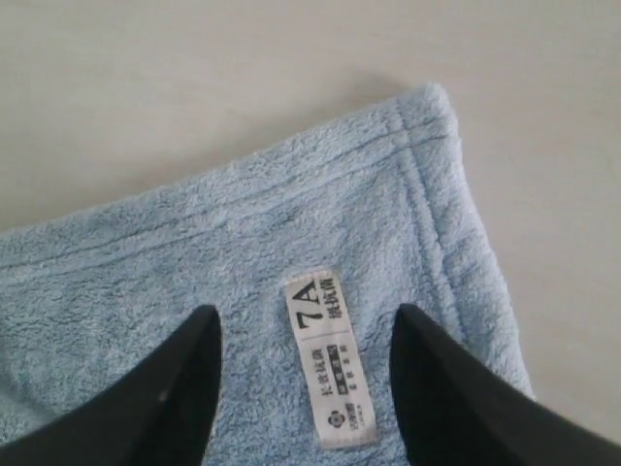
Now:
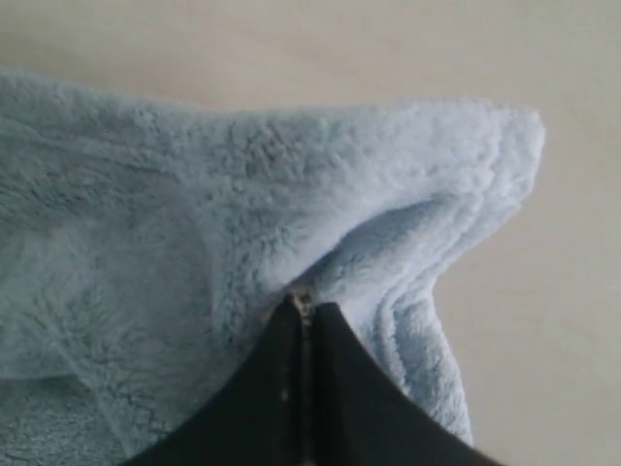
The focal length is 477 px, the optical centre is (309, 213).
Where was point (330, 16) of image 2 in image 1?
[580, 335]
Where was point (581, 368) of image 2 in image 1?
out of view
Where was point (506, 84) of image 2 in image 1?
out of view
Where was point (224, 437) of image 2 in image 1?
on the gripper
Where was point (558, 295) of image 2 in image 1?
out of view
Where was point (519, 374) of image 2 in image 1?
out of view
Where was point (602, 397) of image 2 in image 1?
out of view
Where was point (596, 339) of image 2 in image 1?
out of view
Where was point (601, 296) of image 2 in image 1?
out of view
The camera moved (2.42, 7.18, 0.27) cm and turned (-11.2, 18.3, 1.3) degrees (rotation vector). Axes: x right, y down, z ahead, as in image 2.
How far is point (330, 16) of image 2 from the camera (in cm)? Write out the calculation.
Same point in image 1: (580, 335)
Lens distortion: small
With the camera's turn undone = (580, 335) rotated by (11.2, -18.3, -1.3) degrees = (401, 227)
Disparity in y = 227 - 16 = 211 px
Pixels from centre = 227 - 213 = 14 px
Depth = (focal length · move down - pixels from centre · move ahead) / disparity = (477 · 7.18 - 14 · 0.27) / 211 = (3424.86 - 3.78) / 211 = 3421.08 / 211 = 16.2 cm
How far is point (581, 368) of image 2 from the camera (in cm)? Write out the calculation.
Same point in image 1: out of view, so can't triangulate
Estimated depth ≈ 17.9 cm
